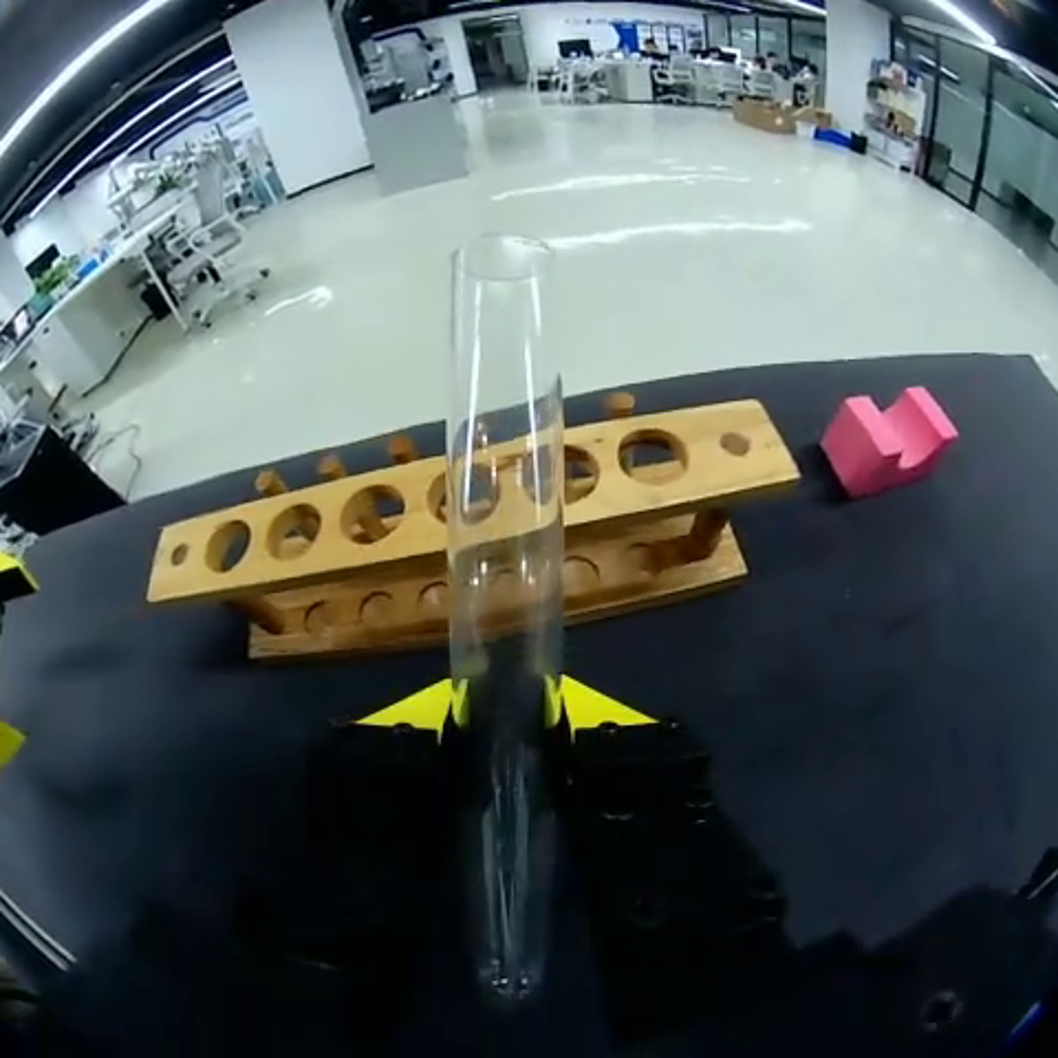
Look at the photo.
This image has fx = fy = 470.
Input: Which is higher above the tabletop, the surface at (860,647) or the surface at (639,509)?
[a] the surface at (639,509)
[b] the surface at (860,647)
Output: a
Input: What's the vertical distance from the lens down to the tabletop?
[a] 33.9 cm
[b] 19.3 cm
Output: b
